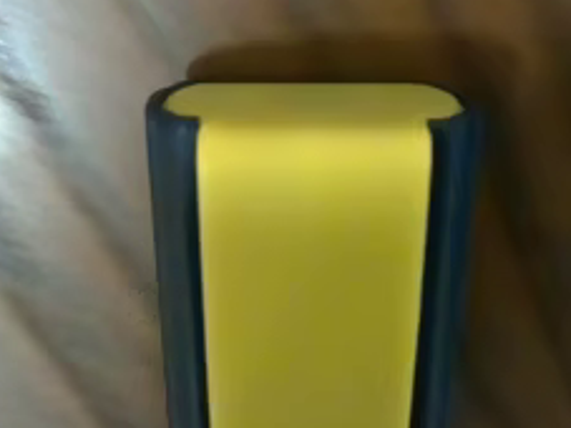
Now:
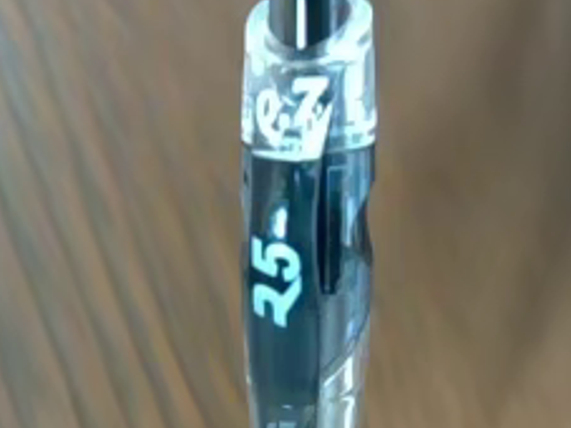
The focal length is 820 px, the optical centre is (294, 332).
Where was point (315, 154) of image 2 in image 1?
moved
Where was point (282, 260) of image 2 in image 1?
moved
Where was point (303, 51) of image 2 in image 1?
moved
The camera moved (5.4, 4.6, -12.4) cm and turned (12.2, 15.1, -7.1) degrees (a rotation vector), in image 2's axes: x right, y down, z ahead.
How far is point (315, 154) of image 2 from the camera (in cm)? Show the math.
Same point in image 1: it moved, so can't triangulate
Depth ≈ 6.8 cm
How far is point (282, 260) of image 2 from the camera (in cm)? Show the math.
Same point in image 1: it moved, so can't triangulate
Depth ≈ 7.2 cm
